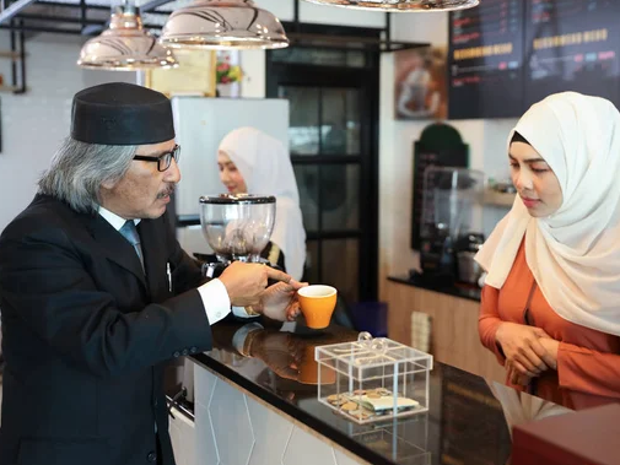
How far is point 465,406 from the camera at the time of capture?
1.62 meters

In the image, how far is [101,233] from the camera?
1.79 metres

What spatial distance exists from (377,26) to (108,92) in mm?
4312

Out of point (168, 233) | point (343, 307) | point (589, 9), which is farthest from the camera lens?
point (589, 9)

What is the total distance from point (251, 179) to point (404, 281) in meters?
1.35

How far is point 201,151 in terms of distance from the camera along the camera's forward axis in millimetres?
4687

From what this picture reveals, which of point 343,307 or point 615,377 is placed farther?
point 343,307

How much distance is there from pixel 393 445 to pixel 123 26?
2.29 m

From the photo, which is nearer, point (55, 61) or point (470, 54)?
point (470, 54)

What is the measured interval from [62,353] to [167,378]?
2.99ft

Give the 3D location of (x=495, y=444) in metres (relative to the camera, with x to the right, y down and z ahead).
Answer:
(0.32, 0.37, 1.42)

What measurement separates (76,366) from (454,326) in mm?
3136

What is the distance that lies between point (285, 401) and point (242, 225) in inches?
35.6

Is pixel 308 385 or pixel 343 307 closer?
pixel 308 385

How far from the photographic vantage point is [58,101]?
25.0 ft

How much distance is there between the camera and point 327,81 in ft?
19.0

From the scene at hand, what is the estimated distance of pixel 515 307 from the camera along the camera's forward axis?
232cm

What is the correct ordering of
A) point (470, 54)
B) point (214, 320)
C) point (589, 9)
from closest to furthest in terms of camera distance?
point (214, 320) → point (589, 9) → point (470, 54)

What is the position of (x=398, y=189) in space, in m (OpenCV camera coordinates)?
(0.64, -0.31, 5.93)

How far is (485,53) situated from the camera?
16.2 feet

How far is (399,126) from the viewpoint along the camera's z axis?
5.91 m

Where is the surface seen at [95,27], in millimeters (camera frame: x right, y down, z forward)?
(-1263, -1206, 4853)

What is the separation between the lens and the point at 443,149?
5398 millimetres
